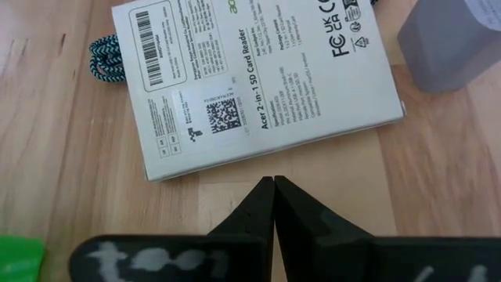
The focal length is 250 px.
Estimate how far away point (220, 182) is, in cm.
12.1
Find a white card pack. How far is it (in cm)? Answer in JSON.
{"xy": [258, 81], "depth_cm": 11.0}
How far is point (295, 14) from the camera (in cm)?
11.2
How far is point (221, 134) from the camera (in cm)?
10.9
